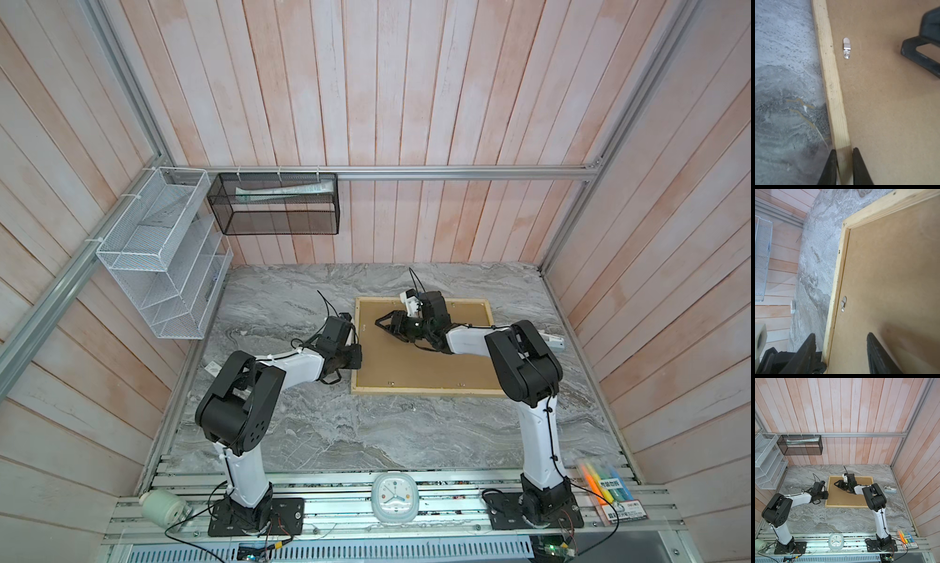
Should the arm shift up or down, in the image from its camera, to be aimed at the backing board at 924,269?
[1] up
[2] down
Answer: [1]
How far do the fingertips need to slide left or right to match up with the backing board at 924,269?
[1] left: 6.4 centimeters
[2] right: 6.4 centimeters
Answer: [2]
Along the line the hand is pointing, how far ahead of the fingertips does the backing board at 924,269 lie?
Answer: 1.1 centimeters
